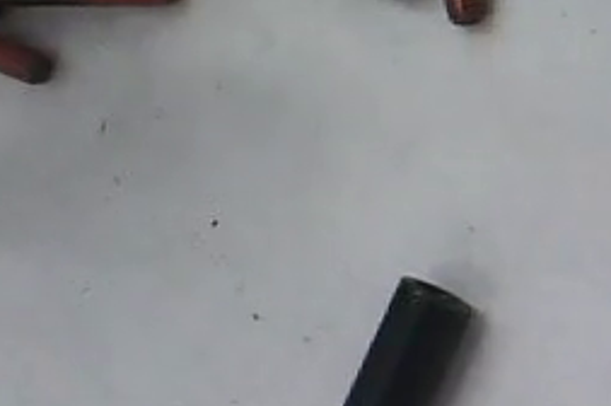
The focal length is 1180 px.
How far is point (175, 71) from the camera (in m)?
0.319
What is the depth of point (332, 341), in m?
0.288
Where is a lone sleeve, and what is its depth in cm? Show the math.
Location: (406, 361)
Opposite edges: (369, 344), (450, 382)
Apparent size = √((450 − 369)² + (382 − 344)²) = 89 px
Physical size ≈ 2.1 cm
Depth = focal length × physical size / apparent size = 1180 × 2.1 / 89 = 27.8 cm
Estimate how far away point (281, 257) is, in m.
0.297
